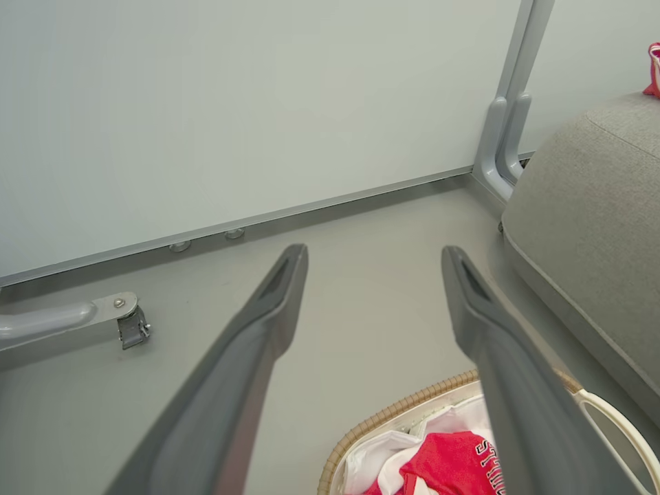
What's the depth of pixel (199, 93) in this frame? It's roughly 45.5 centimetres from the lens.
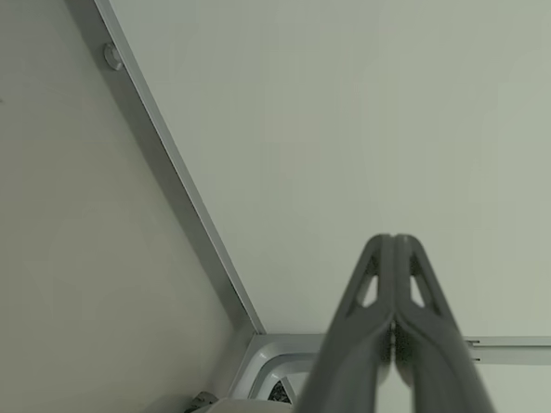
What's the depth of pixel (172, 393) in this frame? It's roughly 74.9 centimetres from the lens.
